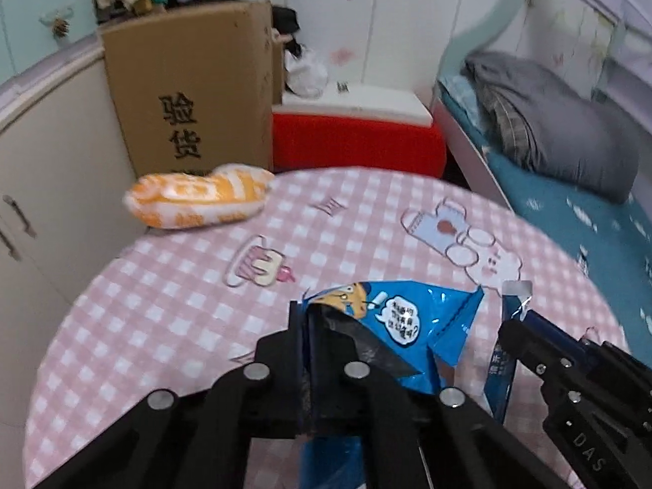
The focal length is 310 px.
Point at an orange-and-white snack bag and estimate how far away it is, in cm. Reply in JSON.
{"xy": [198, 201], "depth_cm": 24.2}
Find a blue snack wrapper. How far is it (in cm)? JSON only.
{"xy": [403, 327], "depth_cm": 10.5}
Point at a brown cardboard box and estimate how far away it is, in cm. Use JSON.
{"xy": [194, 98], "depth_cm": 75.7}
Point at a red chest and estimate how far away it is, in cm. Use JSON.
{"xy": [358, 139], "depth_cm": 120.4}
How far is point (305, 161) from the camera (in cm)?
129.9
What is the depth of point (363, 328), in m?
0.10
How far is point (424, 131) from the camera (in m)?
1.17
